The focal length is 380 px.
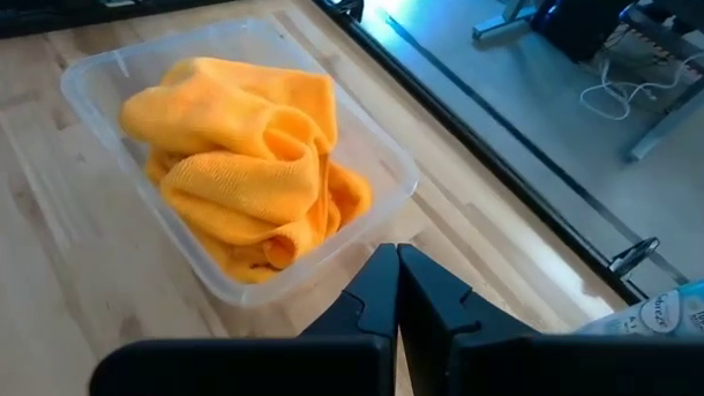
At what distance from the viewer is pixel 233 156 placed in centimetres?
25.0

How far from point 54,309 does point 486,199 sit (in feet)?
1.62

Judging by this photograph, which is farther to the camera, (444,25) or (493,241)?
(444,25)

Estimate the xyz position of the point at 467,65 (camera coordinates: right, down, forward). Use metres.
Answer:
(0.715, -0.817, 2.271)

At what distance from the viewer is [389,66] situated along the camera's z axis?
0.62 m

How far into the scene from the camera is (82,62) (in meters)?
0.31

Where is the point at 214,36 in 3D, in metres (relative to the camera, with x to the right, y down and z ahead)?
(-0.133, -0.156, 0.364)

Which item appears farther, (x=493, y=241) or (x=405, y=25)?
(x=405, y=25)

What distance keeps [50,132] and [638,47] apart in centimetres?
348.7

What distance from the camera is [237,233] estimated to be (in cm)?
25.8

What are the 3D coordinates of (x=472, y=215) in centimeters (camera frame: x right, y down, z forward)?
(16.1, 2.3, 49.5)

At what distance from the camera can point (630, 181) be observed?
197.3 cm

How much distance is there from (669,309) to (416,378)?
340 mm

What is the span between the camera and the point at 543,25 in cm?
269.8

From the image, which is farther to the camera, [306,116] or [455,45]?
[455,45]

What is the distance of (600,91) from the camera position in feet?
7.96

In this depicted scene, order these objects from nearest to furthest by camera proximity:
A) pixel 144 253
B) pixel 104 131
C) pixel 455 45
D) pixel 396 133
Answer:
pixel 104 131
pixel 144 253
pixel 396 133
pixel 455 45

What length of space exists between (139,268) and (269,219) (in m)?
0.19

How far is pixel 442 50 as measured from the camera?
2.31m

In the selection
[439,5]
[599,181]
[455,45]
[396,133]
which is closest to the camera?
[396,133]

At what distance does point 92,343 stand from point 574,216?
191.3cm

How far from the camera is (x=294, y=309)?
37.9cm

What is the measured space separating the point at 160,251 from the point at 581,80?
285.3cm
